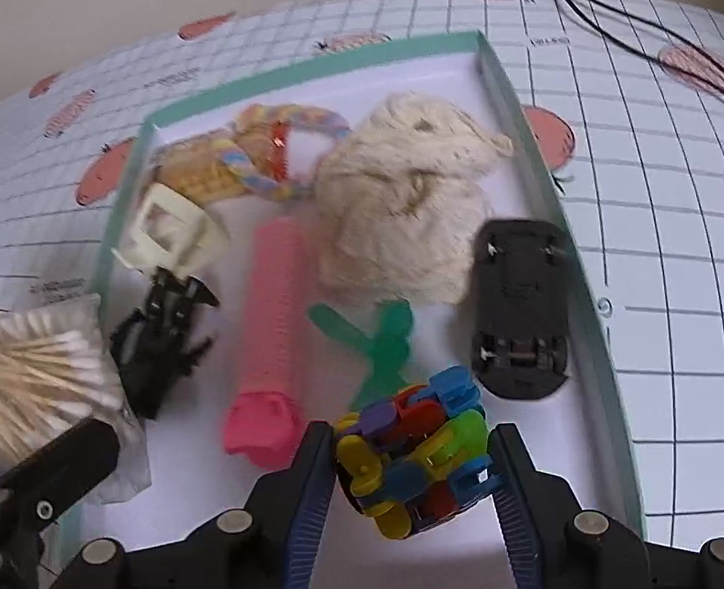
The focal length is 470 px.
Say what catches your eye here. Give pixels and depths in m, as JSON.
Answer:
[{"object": "black toy car", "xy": [520, 320], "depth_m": 0.162}, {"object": "pink roller", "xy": [274, 324], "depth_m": 0.184}, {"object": "teal-rimmed tray", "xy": [550, 205], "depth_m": 0.184}, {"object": "black clip", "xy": [160, 339], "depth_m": 0.203}]

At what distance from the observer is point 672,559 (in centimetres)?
6.2

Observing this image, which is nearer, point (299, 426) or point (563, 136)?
point (299, 426)

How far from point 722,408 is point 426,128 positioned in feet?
0.616

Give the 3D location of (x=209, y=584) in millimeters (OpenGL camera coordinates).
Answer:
(-26, -46, -62)

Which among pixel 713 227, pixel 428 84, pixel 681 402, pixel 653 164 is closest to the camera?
pixel 681 402

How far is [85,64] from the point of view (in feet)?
1.544

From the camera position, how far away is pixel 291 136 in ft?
0.898

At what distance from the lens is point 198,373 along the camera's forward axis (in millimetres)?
212

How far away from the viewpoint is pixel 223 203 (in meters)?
0.260

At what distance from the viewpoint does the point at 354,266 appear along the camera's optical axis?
0.647ft

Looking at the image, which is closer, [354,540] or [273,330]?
[354,540]

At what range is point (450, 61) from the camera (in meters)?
0.267

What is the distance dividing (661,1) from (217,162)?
1.274 ft

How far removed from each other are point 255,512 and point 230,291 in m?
0.159

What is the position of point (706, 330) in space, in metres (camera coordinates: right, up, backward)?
(0.152, -0.015, -0.165)

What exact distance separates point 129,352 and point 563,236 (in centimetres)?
20.2

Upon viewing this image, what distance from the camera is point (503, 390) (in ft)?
0.504
